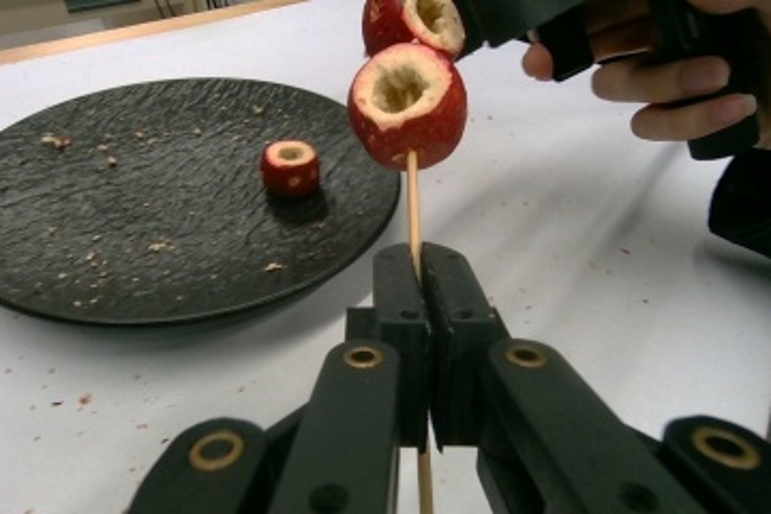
Prompt: width of the loose fruit? Use millimeters. No need to be exact.
Response: 27 millimeters

